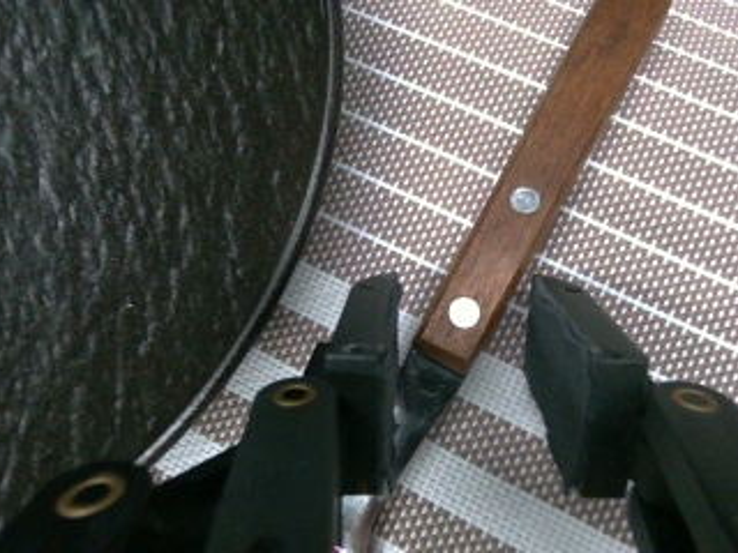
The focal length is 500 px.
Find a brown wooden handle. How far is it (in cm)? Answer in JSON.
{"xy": [616, 33], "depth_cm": 9.5}
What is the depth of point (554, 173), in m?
0.091
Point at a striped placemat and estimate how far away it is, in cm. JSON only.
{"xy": [729, 236], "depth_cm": 11.4}
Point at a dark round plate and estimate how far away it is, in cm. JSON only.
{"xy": [132, 123], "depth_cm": 11.9}
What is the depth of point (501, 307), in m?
0.090
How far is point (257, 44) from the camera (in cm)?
11.0
